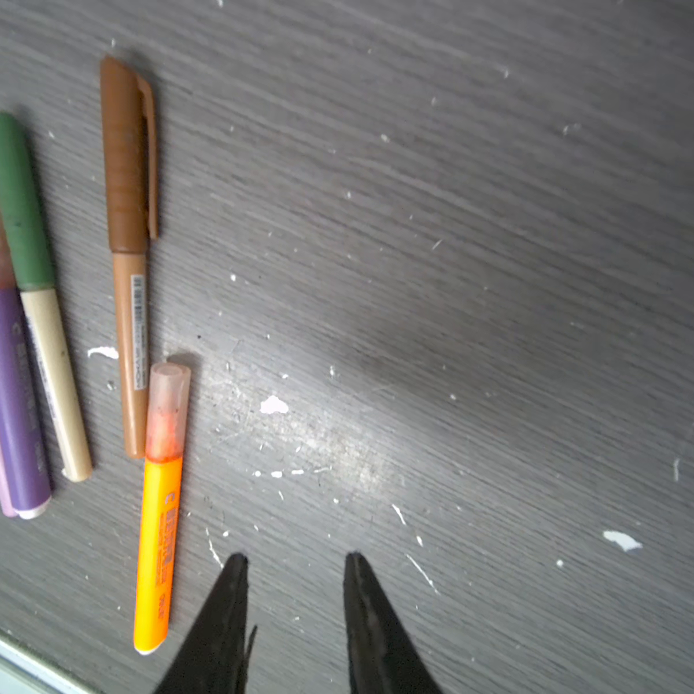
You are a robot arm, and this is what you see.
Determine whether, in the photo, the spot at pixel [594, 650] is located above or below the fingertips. below
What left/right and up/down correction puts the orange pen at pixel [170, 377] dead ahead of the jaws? left by 52 millimeters, up by 13 millimeters
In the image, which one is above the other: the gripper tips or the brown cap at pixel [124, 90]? the brown cap at pixel [124, 90]
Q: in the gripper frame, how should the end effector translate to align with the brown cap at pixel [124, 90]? left by 61 millimeters, up by 102 millimeters
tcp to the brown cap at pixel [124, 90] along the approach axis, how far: 86 millimeters
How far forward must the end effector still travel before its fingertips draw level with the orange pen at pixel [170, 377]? 64 millimeters
